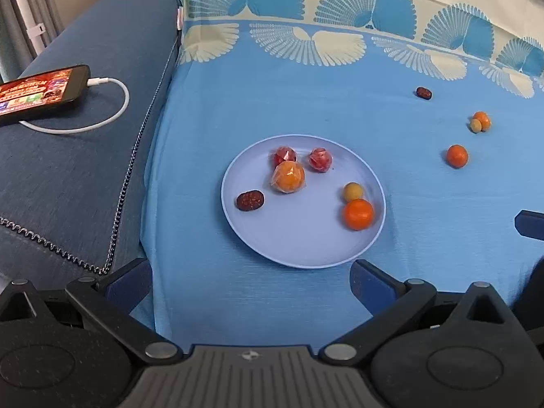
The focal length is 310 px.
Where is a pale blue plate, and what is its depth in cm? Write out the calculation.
Location: (299, 229)
Edge pixels: (221, 201), (385, 201)
Size in the image = 385 − 221 = 164 px
Actual size ≈ 20.1 cm
Depth = focal length × actual size / size in the image = 310 × 20.1 / 164 = 38.0 cm
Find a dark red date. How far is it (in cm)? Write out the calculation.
Location: (249, 201)
Edge pixels: (236, 204), (263, 198)
Size in the image = √((263 − 236)² + (204 − 198)²) = 28 px
Actual size ≈ 3.3 cm
Depth = focal length × actual size / size in the image = 310 × 3.3 / 28 = 36.5 cm
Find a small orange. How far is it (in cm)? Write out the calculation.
Location: (358, 212)
Edge pixels: (358, 199), (358, 230)
Size in the image = 230 − 199 = 31 px
Actual size ≈ 3.7 cm
Depth = focal length × actual size / size in the image = 310 × 3.7 / 31 = 37.0 cm
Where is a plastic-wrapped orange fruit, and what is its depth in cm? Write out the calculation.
Location: (287, 179)
Edge pixels: (274, 171), (304, 183)
Size in the image = √((304 − 274)² + (183 − 171)²) = 32 px
Actual size ≈ 4.0 cm
Depth = focal length × actual size / size in the image = 310 × 4.0 / 32 = 38.8 cm
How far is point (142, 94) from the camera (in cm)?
41.1
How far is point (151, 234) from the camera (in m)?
0.327
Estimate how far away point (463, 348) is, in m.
0.050
